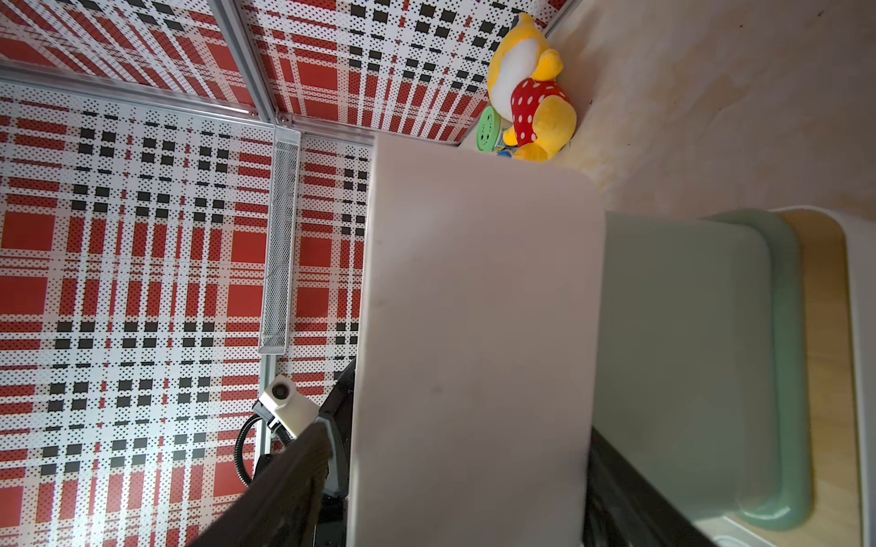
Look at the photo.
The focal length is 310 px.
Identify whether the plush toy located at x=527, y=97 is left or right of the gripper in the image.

right

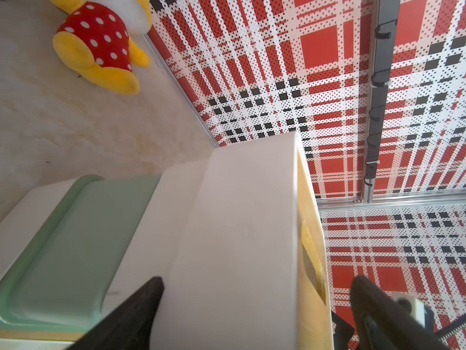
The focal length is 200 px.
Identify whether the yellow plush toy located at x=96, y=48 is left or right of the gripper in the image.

left

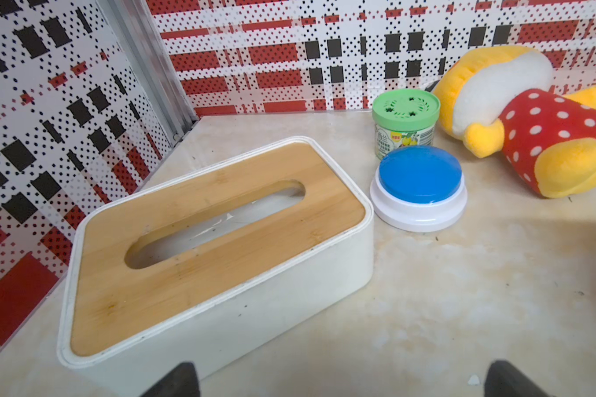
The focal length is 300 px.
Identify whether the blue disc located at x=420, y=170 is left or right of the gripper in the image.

right

